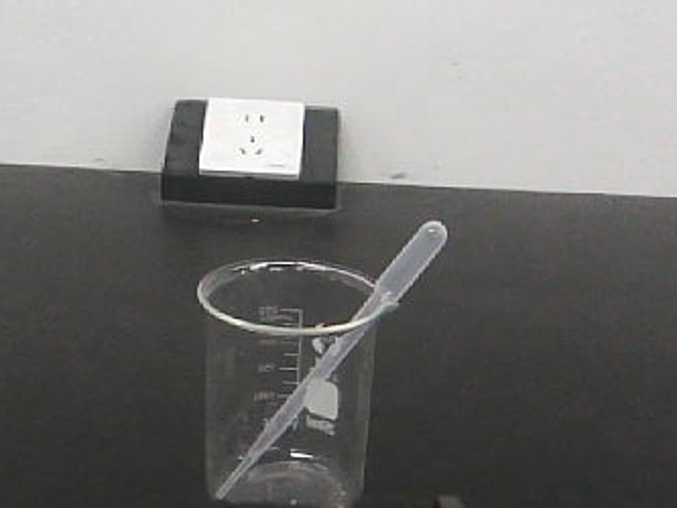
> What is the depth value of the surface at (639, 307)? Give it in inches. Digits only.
26.6
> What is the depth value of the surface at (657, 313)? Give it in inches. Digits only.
26.3
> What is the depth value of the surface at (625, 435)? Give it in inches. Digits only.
19.9
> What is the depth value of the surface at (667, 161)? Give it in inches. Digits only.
36.8
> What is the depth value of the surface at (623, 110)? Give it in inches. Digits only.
36.2
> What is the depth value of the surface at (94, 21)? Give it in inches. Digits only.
35.2
